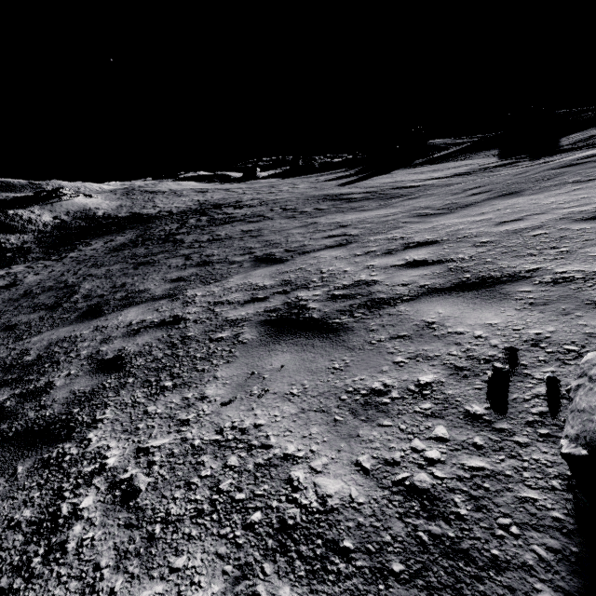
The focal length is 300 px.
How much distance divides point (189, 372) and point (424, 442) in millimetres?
2298

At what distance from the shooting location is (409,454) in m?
1.37

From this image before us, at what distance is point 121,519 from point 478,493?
5.51 feet

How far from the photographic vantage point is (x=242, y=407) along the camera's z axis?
2.12 meters

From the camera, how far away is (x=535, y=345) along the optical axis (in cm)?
178

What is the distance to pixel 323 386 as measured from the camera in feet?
6.78

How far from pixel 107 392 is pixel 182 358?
31.3 inches

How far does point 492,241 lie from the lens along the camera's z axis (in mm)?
4008

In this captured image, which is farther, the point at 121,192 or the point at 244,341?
the point at 121,192

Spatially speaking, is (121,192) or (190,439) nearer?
(190,439)

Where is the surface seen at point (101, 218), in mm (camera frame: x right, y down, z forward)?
(-20331, -8258, 30906)

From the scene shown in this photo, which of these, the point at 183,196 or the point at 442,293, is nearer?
the point at 442,293

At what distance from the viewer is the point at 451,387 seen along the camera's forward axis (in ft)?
5.51

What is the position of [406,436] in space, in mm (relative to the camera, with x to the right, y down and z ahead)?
(534, 681, 1467)

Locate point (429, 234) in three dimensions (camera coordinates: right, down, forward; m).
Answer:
(2.40, -1.16, 5.42)

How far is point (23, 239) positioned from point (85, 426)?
109 feet

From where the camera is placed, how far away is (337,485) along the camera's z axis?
133 centimetres

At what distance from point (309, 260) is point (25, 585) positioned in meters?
5.45

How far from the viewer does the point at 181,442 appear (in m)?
1.96

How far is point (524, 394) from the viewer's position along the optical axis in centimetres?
148

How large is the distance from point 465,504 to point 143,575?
4.29ft

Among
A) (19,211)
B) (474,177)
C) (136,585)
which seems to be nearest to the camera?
(136,585)

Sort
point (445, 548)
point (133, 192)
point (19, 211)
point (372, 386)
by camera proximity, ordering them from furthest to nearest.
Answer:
point (133, 192)
point (19, 211)
point (372, 386)
point (445, 548)
